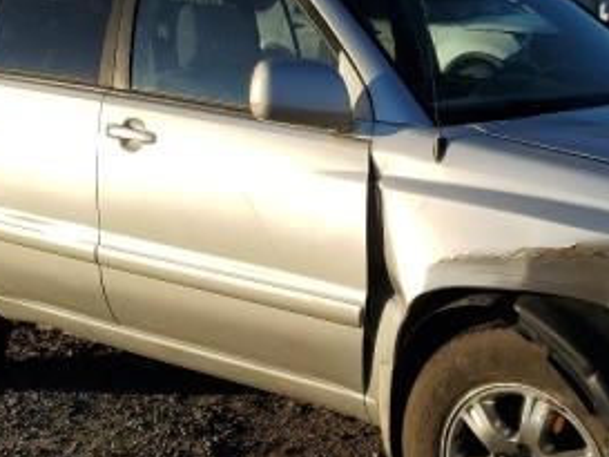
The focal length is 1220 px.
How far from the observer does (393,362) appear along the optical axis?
347 centimetres

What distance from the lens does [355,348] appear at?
3605 millimetres

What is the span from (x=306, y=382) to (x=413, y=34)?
3.75ft

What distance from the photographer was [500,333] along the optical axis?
3173 millimetres

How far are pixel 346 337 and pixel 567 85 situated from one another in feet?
3.91

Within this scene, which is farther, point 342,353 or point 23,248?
point 23,248

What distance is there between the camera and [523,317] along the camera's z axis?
3.10 m

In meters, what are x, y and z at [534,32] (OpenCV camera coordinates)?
(0.82, -0.70, 4.34)

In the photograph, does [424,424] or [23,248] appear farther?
[23,248]

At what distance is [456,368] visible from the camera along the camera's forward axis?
3258 mm

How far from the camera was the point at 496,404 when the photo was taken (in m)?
3.25

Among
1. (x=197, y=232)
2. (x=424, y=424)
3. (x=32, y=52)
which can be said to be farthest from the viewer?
(x=32, y=52)

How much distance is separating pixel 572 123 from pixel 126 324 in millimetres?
1773

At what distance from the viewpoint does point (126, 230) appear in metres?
4.21

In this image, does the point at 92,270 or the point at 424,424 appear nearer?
the point at 424,424

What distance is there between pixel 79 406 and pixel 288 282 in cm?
168

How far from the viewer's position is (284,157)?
3701 mm

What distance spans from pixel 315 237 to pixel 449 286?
20.4 inches

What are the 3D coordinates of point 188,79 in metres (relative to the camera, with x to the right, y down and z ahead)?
(-0.38, -0.49, 4.11)

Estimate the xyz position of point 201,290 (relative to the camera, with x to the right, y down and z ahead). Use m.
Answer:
(-0.33, 0.20, 4.00)

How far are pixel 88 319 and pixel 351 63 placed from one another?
5.07 ft

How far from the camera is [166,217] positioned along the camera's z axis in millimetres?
4057

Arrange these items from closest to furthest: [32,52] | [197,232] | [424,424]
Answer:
[424,424]
[197,232]
[32,52]
